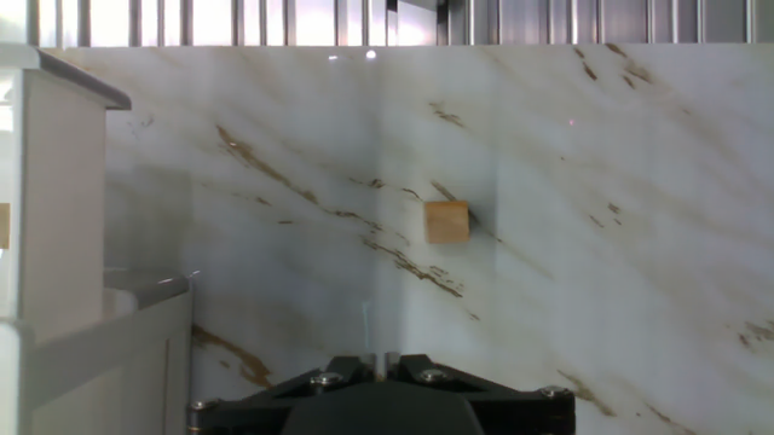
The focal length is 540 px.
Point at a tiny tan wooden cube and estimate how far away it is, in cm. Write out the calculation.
Pixel: (448, 225)
Opposite edges: (426, 223), (468, 221)
Size in the image = √((468 - 426)² + (223 - 221)²) = 42 px
Actual size ≈ 3.1 cm
Distance from the camera = focal length × actual size / size in the image = 540 × 3.1 / 42 = 39.9 cm
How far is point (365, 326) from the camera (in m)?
0.425
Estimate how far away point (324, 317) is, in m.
0.425
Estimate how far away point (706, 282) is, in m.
0.427
